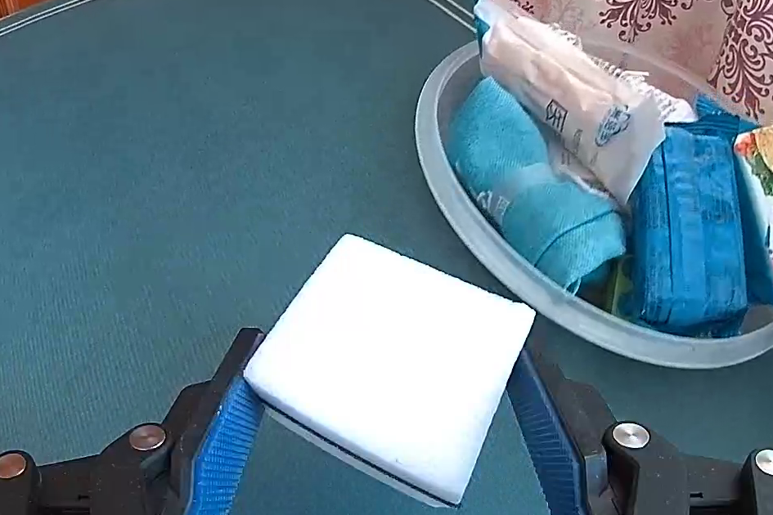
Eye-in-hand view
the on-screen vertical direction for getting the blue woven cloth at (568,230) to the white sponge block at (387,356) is down
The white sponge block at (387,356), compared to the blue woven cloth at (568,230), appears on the left side in the image.
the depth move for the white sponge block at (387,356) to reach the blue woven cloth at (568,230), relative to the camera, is farther
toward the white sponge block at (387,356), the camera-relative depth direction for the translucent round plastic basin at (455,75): closer
